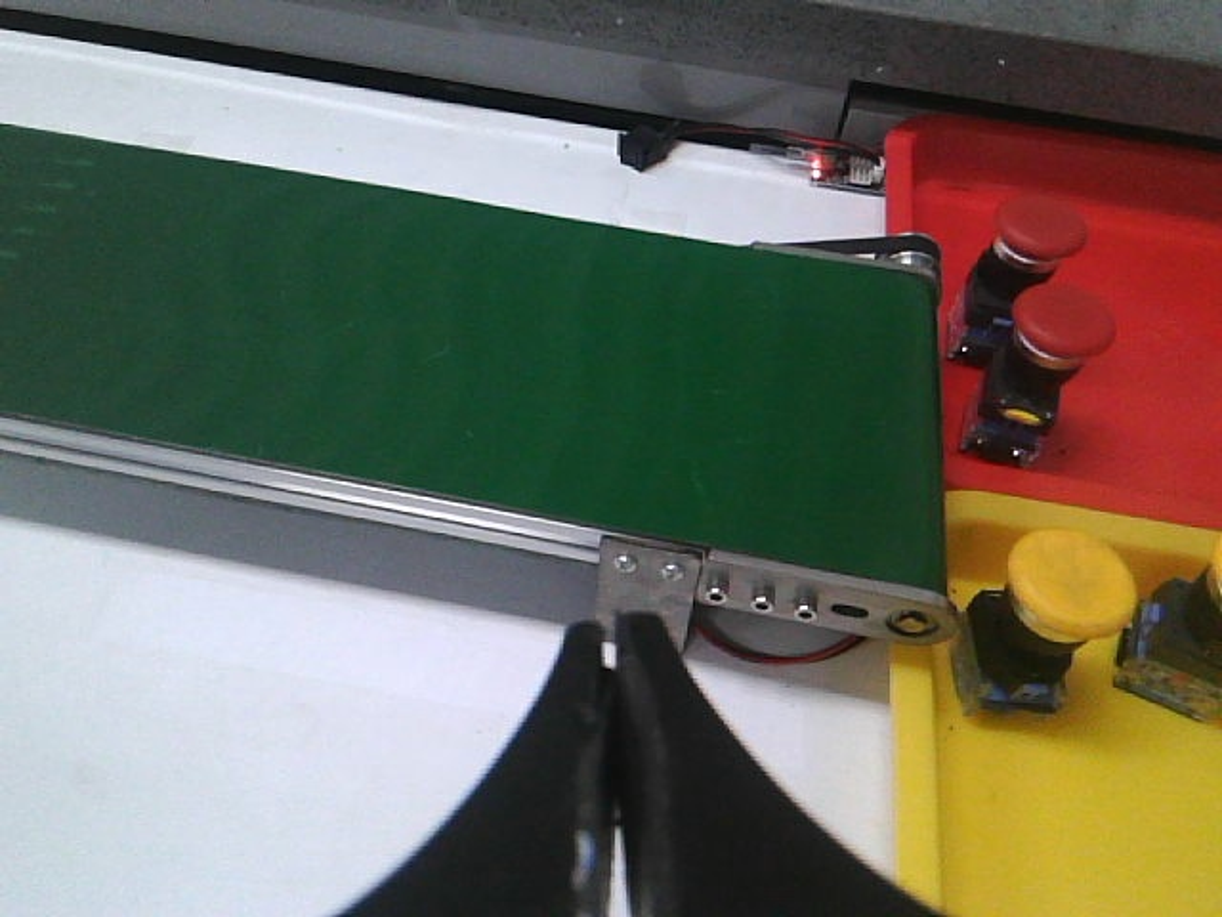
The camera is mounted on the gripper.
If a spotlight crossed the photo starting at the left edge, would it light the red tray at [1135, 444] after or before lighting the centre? after
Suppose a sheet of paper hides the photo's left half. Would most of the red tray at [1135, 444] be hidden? no
